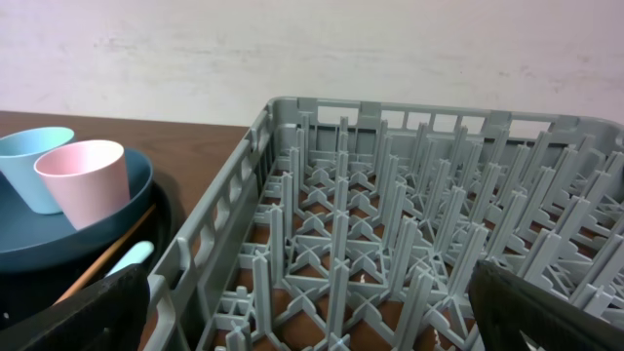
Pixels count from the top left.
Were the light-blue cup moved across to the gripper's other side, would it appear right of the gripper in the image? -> yes
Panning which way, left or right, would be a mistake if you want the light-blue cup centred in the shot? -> right
